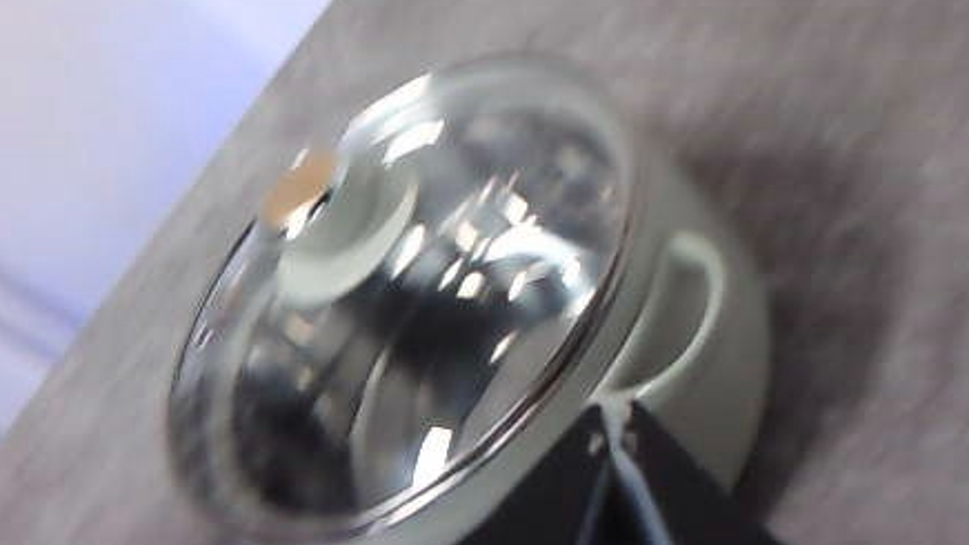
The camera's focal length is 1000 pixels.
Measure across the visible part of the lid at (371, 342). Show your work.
Actual size ≈ 22.5 cm
Endpoints: (238, 529), (565, 71)
Size in the image = √((565 - 238)² + (529 - 71)²) = 563 px
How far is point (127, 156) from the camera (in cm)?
147.0
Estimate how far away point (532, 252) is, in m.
0.51
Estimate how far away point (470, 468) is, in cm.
33.1
